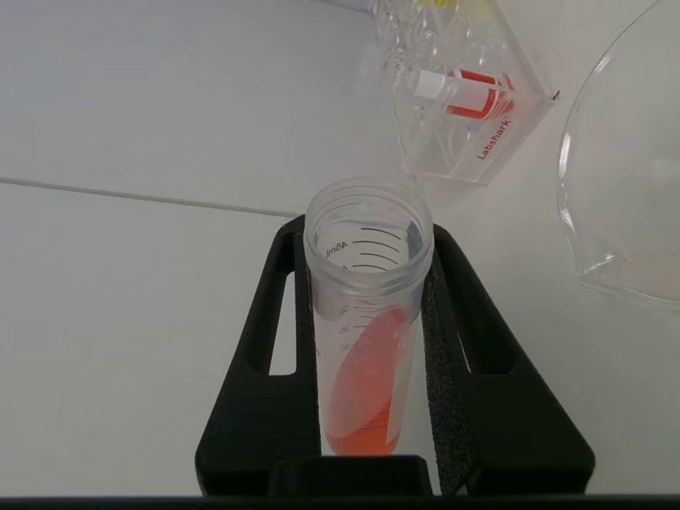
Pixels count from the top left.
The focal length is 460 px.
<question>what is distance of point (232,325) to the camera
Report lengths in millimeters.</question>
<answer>around 330 mm</answer>
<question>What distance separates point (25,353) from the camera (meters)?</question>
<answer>around 0.272 m</answer>
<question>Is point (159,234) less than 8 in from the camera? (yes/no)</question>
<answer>no</answer>
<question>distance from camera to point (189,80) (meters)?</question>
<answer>around 0.440 m</answer>
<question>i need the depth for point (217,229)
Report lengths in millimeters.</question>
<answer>around 365 mm</answer>
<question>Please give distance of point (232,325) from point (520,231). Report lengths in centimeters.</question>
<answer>around 22.4 cm</answer>
